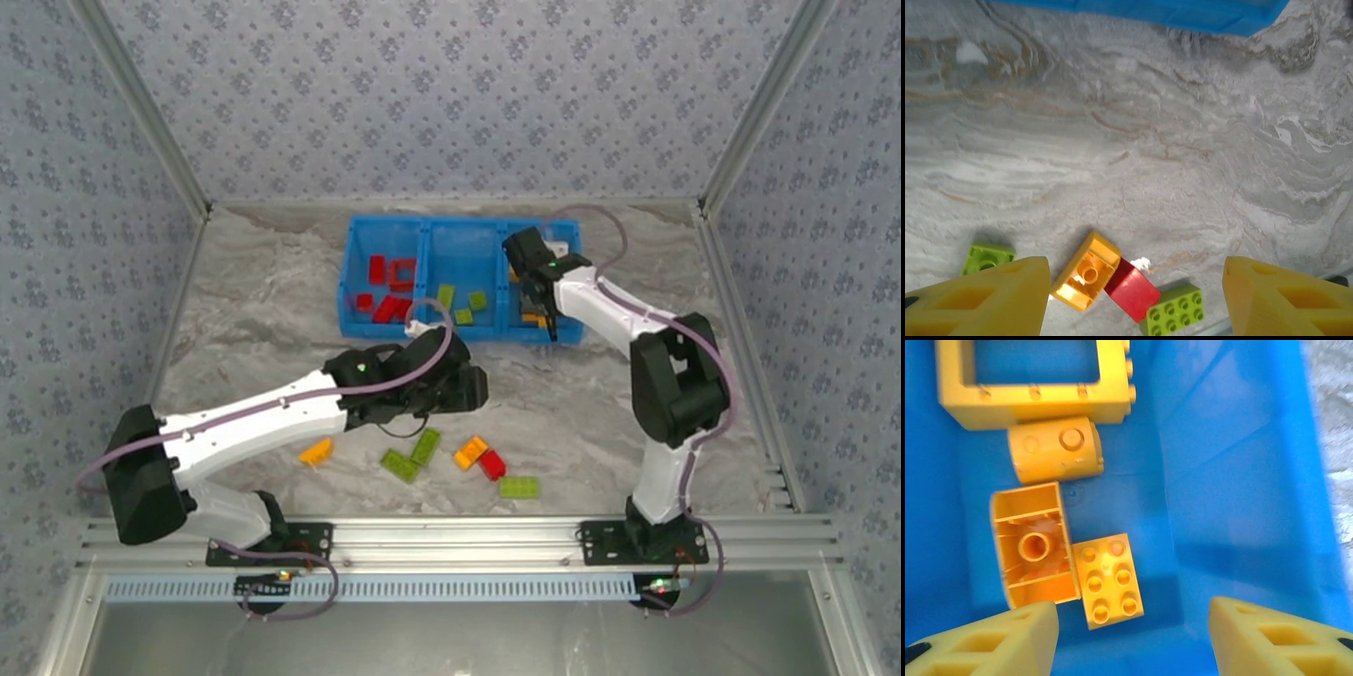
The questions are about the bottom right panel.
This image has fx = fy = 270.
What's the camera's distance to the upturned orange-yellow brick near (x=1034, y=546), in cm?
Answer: From the viewpoint of this photo, the upturned orange-yellow brick near (x=1034, y=546) is 13.1 centimetres away.
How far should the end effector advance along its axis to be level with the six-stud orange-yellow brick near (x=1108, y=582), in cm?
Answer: Projected onto the approach axis, the distance from the fingertips to the six-stud orange-yellow brick near (x=1108, y=582) comes to 4.9 centimetres.
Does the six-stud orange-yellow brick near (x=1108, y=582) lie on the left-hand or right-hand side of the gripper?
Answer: In the photo, the six-stud orange-yellow brick near (x=1108, y=582) is found to the left of the gripper.
